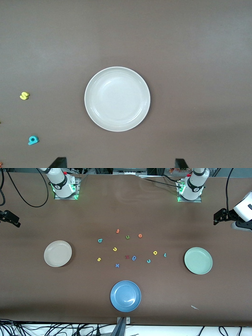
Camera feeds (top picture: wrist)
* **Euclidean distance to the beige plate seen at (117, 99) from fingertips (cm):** 41
